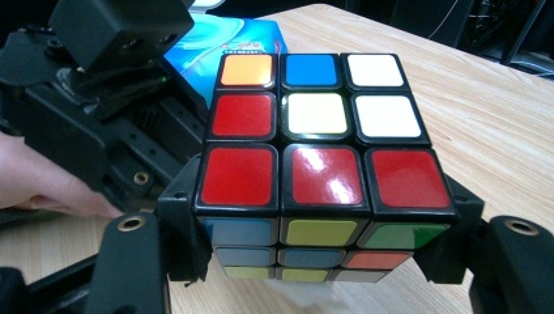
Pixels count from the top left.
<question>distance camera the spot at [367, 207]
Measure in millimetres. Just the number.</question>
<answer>54</answer>
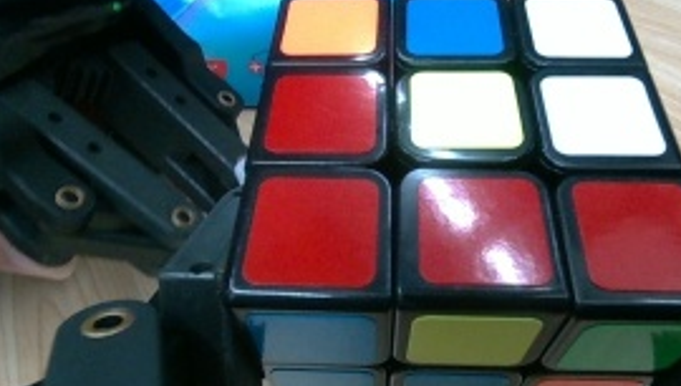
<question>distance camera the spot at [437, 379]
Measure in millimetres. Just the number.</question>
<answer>69</answer>
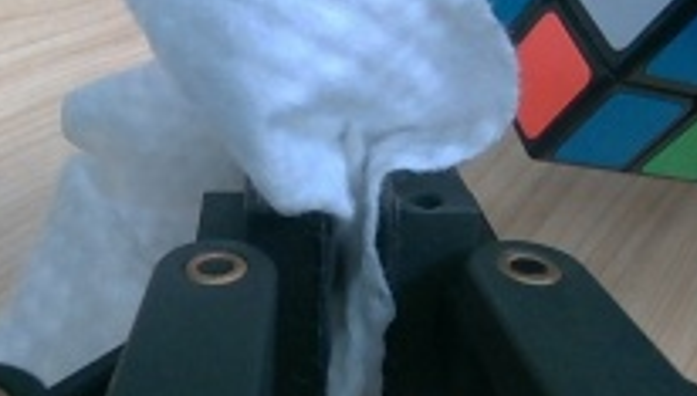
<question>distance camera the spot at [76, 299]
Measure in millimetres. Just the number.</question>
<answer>125</answer>
